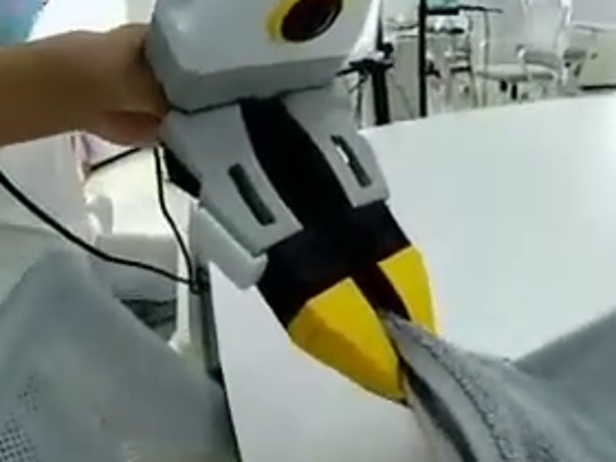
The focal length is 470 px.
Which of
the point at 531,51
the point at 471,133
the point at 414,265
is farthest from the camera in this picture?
the point at 531,51

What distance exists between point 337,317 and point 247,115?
9.2 cm

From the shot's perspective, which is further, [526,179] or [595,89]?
[595,89]

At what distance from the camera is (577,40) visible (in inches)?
130.42

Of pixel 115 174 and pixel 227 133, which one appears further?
pixel 115 174

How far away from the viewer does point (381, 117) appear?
1049 millimetres

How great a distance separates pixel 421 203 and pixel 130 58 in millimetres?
401

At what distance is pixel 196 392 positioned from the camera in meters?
0.318

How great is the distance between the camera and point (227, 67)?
15.8 centimetres

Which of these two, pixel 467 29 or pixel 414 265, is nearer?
pixel 414 265

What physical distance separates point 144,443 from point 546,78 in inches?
131.96

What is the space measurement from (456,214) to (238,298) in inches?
9.57

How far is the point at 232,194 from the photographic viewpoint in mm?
166

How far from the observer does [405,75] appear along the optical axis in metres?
2.414

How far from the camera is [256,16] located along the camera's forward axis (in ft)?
0.480

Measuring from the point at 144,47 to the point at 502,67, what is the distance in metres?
3.369

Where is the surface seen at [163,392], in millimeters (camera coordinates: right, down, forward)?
(-105, 100, 296)

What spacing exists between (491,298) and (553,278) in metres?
0.061

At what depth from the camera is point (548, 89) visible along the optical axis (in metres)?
3.274

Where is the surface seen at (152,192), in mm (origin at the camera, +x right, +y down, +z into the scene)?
(-1158, -311, 3298)

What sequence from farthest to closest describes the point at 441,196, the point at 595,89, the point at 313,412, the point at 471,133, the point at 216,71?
the point at 595,89, the point at 471,133, the point at 441,196, the point at 313,412, the point at 216,71

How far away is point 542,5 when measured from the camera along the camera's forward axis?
2.994 meters

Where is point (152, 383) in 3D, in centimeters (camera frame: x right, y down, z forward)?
(-11.1, 9.3, 29.4)
